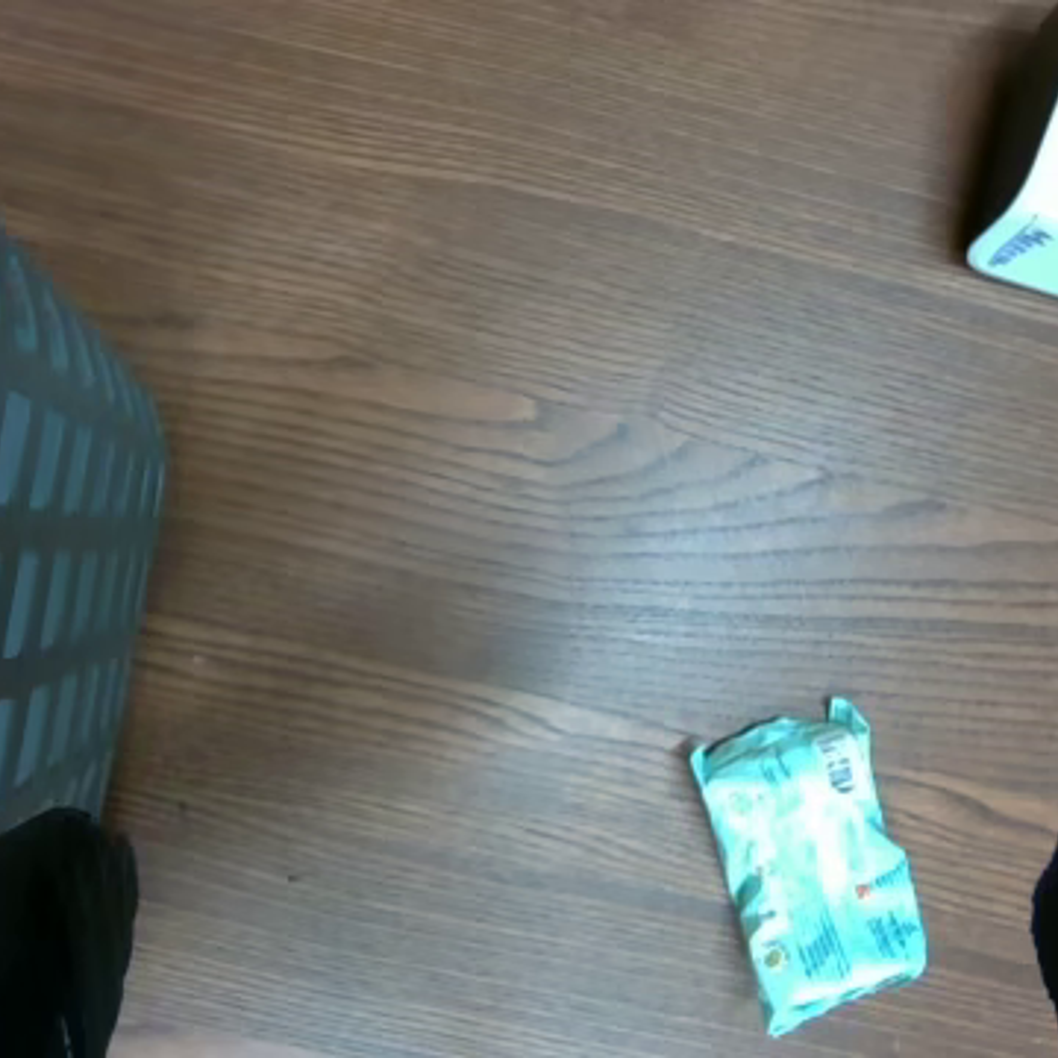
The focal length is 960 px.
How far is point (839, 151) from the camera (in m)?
0.427
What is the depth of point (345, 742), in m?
0.396
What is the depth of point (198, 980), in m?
0.386
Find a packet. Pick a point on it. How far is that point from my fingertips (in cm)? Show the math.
Where the fingertips would meet: at (566, 869), depth ≈ 9.5 cm
Packet: at (815, 865), depth ≈ 38.5 cm
Ahead = object depth − fingertip depth = 38.5 − 9.5 = 29.0 cm
Right of the fingertips ≈ 9.8 cm
Down from the fingertips ≈ 10.1 cm
Distance = √(ahead² + right² + down²) = √(29.0² + 9.8² + 10.1²) = 32.2 cm
